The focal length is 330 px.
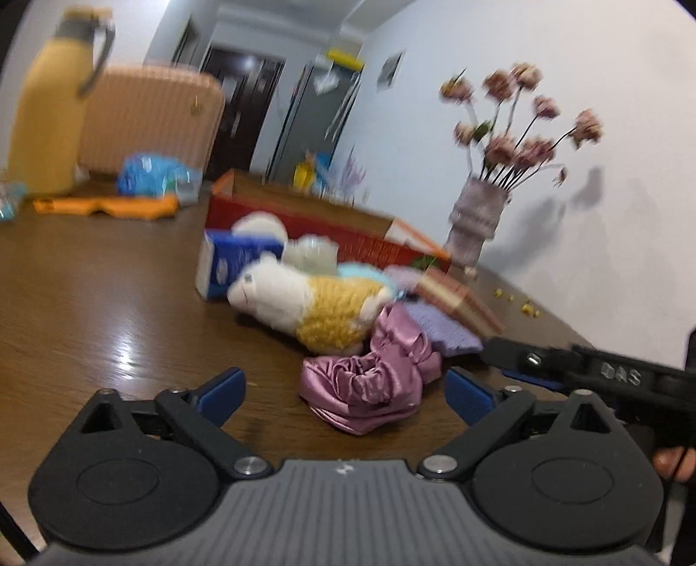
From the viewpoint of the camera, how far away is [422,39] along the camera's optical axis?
168.7 cm

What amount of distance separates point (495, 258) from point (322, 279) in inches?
35.63

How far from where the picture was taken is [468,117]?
1212 mm

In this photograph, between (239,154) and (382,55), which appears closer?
(382,55)

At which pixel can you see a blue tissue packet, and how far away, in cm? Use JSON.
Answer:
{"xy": [231, 261], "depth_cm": 26.0}

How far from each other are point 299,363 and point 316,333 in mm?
27

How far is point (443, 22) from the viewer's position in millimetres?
1467

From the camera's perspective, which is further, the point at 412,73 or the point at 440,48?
the point at 412,73

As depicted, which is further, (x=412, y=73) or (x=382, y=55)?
(x=382, y=55)

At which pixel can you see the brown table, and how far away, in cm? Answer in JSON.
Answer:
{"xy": [109, 305], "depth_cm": 20.0}

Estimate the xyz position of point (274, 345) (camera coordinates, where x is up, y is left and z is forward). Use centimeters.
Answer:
(-4.2, 5.5, 24.0)

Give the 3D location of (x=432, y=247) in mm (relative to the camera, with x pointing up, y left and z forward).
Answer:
(65, -132, 486)

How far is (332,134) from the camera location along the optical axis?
2.955m

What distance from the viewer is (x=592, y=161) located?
2.128 feet

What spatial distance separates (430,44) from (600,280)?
181.8 cm

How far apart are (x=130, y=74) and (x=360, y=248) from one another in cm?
56.9

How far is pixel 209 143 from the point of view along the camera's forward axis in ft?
1.853

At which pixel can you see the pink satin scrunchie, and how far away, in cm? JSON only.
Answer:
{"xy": [366, 383], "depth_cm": 16.9}

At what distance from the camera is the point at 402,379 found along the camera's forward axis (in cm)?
18.5

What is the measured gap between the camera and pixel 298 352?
242 mm

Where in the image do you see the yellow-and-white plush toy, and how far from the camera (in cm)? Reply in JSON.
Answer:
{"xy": [305, 305], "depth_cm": 22.7}
